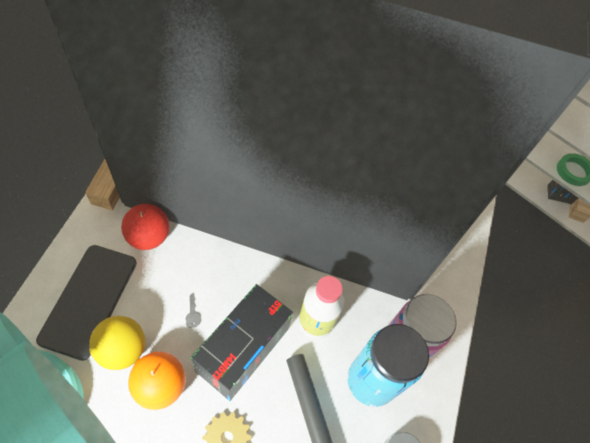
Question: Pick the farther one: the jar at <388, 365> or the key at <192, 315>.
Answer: The key.

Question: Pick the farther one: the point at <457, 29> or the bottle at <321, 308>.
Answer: The bottle at <321, 308>.

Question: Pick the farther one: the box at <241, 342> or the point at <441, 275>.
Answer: The point at <441, 275>.

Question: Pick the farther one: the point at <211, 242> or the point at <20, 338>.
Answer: The point at <211, 242>.

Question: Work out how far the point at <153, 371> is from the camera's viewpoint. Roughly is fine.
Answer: 586 mm.

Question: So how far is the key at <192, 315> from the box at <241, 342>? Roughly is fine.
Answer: 113 mm.

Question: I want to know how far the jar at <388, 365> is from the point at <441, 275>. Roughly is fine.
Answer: 259 mm.

